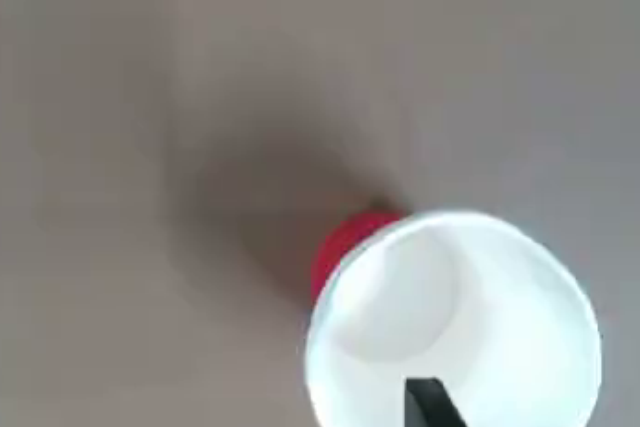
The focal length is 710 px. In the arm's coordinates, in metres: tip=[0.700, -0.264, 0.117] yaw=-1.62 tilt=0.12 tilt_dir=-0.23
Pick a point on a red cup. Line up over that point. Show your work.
Red cup: at (453, 348)
Spot straight below the gripper: (211, 287)
Offset right in the picture ≈ 0.083 m
Offset up in the picture ≈ -0.019 m
Picture right, in the arm's axes = (cos(yaw), sin(yaw)) = (cos(-1.62), sin(-1.62)) = (-0.049, -0.999)
Picture up, in the arm's axes = (-sin(yaw), cos(yaw)) = (0.999, -0.049)
Move = offset right × picture right + offset up × picture up = 0.083 × (-0.049, -0.999) + (-0.019) × (0.999, -0.049) = (-0.023, -0.082) m
New position = tip + move = (0.700, -0.264) + (-0.023, -0.082) = (0.677, -0.346) m
Distance to move = √((-0.023)² + (-0.082)²) = 0.085 m
Lined up before the move (within 0.02 m)? 0.085 ≥ 0.02, so no
